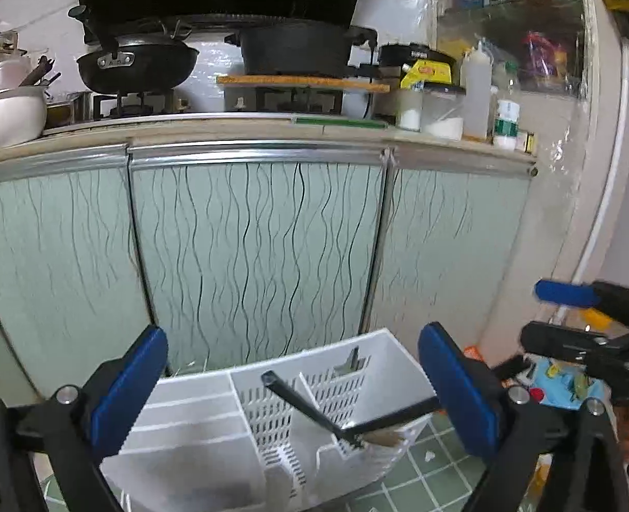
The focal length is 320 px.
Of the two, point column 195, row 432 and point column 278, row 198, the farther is point column 278, row 198.
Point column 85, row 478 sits 3.9 cm from the camera.
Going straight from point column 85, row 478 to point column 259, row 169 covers 49.6 cm.
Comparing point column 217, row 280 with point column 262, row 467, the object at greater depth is point column 217, row 280.
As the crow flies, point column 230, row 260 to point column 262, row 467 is 43.4 cm.
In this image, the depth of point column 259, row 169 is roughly 49.7 cm.
